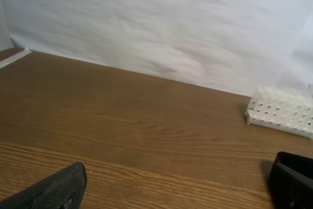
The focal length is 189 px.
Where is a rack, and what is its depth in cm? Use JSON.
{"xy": [288, 110], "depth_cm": 45.9}
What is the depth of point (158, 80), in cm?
61.5
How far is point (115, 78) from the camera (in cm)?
57.1
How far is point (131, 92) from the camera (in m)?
0.516
